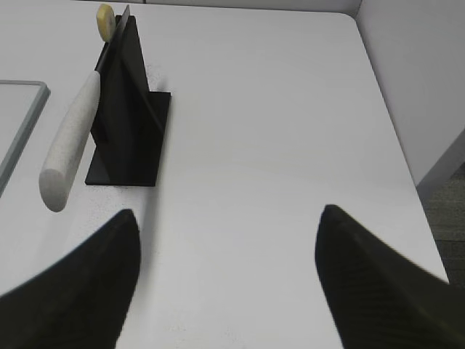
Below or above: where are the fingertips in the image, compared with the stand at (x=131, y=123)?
Below.
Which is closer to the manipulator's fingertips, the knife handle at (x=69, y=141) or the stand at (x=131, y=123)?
The knife handle.
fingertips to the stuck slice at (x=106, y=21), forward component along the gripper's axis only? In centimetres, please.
27.8 cm.
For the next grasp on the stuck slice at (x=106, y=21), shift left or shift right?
Left.
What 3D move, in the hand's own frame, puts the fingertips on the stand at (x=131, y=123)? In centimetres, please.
Left by 10.7 cm, down by 5.5 cm, forward by 28.7 cm.
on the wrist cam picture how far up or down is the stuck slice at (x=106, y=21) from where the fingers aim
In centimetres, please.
Up by 5.2 cm.
